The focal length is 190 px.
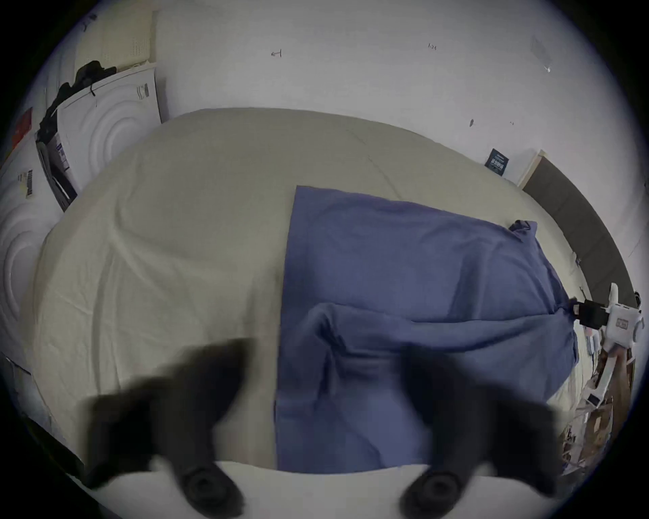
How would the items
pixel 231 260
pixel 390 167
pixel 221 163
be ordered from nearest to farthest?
pixel 231 260
pixel 221 163
pixel 390 167

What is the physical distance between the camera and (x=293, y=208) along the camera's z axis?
0.212 metres

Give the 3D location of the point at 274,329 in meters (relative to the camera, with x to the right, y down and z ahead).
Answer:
(-0.038, 0.053, 0.138)

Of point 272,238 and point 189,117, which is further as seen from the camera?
point 189,117

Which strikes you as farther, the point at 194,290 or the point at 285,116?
the point at 285,116

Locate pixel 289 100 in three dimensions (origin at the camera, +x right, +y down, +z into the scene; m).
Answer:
(-0.160, -0.725, 0.662)

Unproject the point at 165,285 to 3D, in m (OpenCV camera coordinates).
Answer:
(-0.151, 0.023, 0.139)

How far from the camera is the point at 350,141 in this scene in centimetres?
40.1

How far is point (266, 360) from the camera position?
125 millimetres

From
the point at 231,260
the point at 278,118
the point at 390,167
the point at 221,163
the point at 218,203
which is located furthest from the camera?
the point at 278,118

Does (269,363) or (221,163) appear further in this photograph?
(221,163)

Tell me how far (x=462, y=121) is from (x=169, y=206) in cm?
117.7

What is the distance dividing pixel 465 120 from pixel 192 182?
3.770 feet

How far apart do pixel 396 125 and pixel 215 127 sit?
773 mm

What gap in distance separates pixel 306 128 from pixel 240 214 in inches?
14.75

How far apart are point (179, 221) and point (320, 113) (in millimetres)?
715

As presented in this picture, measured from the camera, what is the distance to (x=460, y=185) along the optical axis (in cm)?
37.9

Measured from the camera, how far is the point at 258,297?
5.96 inches

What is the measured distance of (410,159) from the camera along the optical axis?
0.402 meters

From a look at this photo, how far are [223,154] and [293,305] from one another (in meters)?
0.322

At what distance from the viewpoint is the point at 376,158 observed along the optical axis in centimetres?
35.7

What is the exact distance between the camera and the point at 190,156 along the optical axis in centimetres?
28.3

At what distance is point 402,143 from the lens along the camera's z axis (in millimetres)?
495
